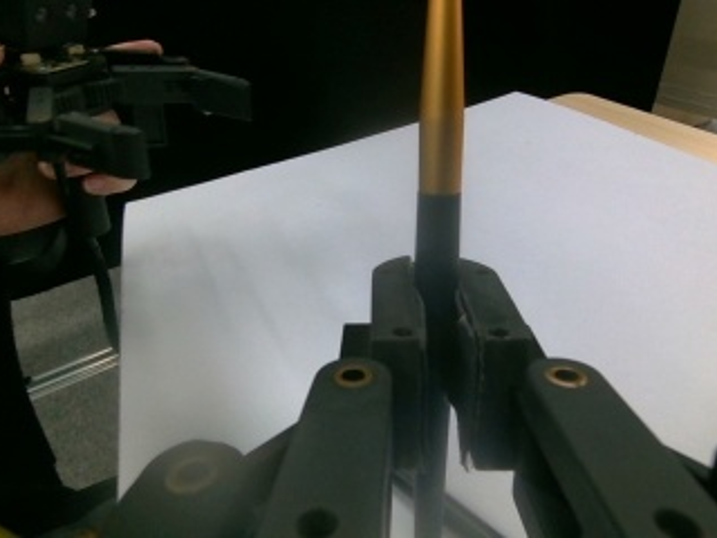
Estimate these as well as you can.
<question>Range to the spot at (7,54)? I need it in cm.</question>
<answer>about 25.7 cm</answer>
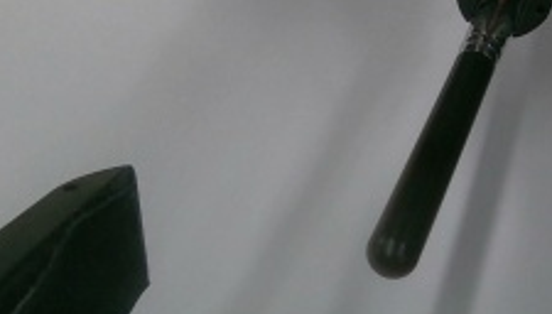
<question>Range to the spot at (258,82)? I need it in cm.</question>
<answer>about 25.0 cm</answer>
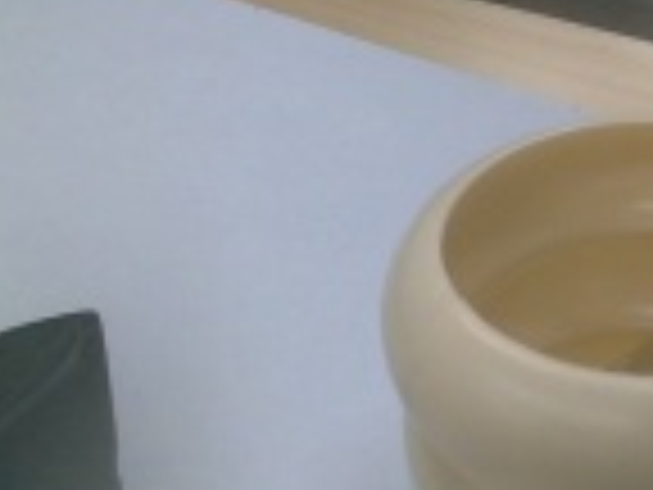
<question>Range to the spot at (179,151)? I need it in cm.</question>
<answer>about 43.0 cm</answer>
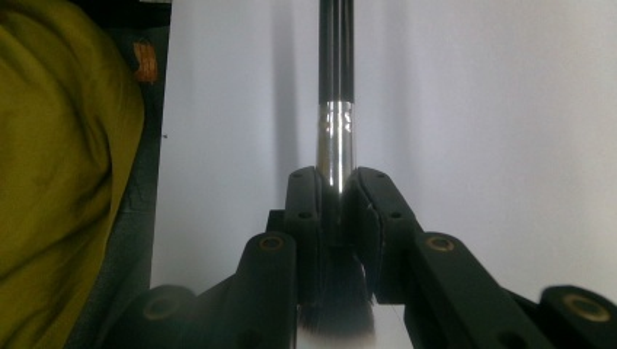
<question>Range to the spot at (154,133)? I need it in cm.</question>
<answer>about 25.1 cm</answer>
